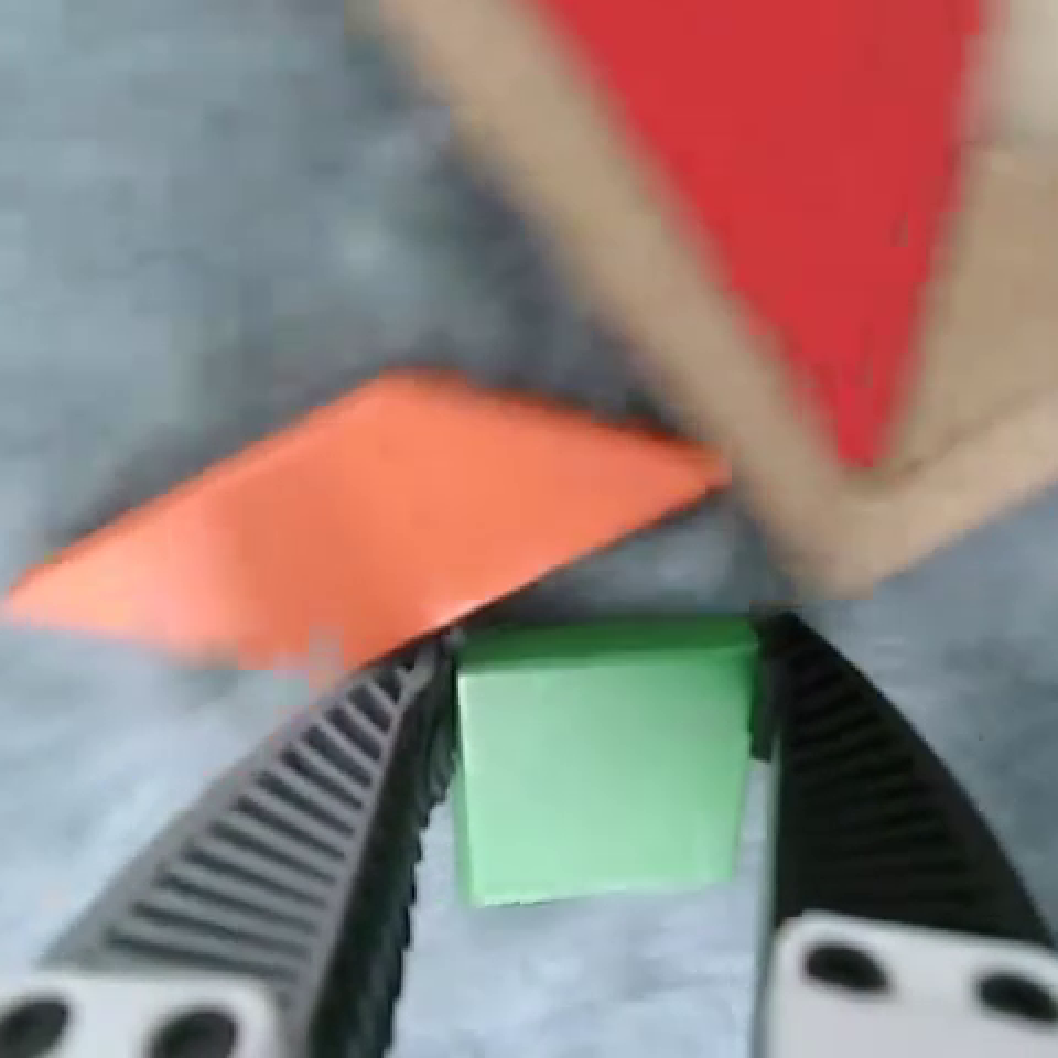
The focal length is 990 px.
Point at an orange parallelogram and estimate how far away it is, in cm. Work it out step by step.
Location: (369, 519)
Edge pixels: (302, 418), (411, 639)
Apparent size = sqrt((411 - 302)^2 + (639 - 418)^2) = 246 px
True size ≈ 2.7 cm
Depth = focal length * true size / apparent size = 990 * 2.7 / 246 = 10.9 cm
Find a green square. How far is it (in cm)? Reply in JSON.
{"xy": [605, 761], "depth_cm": 11.8}
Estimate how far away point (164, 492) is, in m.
0.109
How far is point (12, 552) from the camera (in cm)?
11.3
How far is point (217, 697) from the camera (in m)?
0.123
